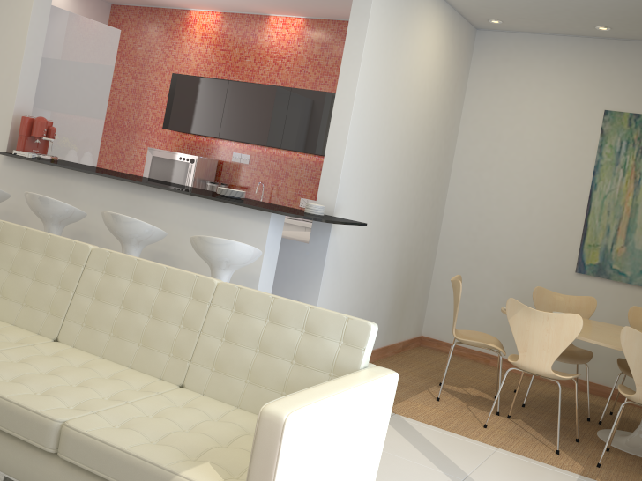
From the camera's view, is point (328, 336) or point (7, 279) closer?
point (328, 336)

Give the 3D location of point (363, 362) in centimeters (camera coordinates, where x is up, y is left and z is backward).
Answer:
(-49, -17, -324)

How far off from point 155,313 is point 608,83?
515 centimetres

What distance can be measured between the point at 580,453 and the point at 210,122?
17.0 feet

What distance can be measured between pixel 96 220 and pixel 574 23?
173 inches

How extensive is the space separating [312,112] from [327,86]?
0.49 m

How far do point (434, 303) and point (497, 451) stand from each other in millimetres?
2927

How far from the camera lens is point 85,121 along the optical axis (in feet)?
23.5

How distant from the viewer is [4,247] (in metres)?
4.17

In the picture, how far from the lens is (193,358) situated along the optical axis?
11.6 feet

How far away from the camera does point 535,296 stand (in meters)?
6.59

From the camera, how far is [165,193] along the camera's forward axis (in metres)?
5.49

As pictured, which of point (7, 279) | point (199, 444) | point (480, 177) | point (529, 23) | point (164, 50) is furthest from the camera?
point (164, 50)

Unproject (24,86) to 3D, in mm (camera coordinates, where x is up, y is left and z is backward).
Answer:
(1254, 2429, -6223)

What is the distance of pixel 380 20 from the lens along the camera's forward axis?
222 inches

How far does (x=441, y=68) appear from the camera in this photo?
22.9 feet

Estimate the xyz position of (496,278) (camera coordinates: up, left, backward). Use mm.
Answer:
(-358, -1674, -7575)

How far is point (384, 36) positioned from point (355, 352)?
321 cm

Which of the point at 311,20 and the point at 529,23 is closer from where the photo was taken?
the point at 529,23

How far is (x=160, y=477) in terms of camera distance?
265 centimetres

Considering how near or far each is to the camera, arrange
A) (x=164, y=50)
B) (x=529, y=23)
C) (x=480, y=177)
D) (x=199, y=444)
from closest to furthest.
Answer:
(x=199, y=444)
(x=529, y=23)
(x=480, y=177)
(x=164, y=50)

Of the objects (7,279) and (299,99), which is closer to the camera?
(7,279)

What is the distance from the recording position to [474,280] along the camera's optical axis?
7.67 meters
